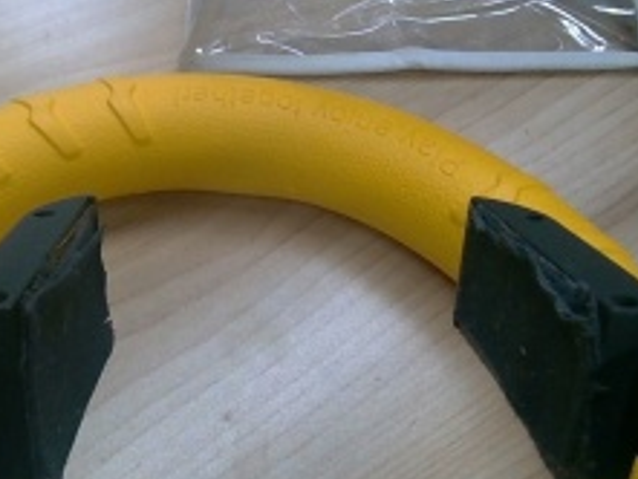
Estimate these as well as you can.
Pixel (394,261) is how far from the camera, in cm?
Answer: 24.1 centimeters.
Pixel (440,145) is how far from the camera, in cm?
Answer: 22.1 centimeters.
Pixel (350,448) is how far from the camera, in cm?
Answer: 20.4 centimeters.
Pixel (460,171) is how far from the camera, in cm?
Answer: 21.6 centimeters.
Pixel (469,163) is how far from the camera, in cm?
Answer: 21.9 centimeters.
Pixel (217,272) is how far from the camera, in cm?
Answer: 23.1 centimeters.
